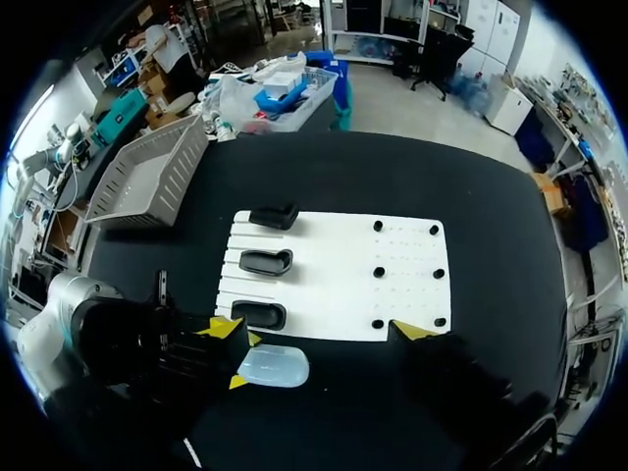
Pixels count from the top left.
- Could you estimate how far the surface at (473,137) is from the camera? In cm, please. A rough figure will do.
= 138
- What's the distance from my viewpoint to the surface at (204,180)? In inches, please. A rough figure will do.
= 13
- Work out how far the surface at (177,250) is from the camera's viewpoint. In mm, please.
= 284
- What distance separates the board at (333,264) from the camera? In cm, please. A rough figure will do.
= 25
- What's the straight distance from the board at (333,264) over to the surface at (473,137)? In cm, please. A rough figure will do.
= 217
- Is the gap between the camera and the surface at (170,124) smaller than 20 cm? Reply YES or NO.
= NO
